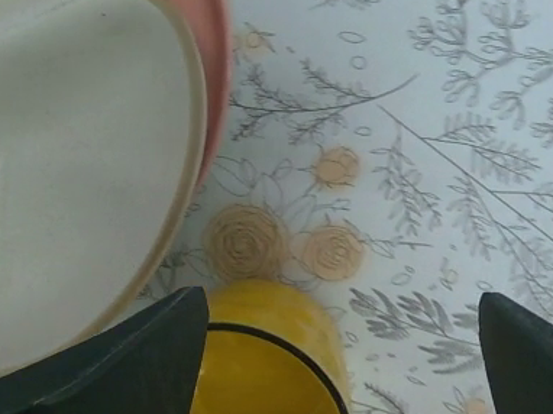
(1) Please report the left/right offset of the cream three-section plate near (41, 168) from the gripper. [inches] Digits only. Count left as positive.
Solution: 4.5
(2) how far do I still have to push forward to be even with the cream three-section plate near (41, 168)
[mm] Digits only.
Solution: 75
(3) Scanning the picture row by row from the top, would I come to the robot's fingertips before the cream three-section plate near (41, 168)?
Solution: no
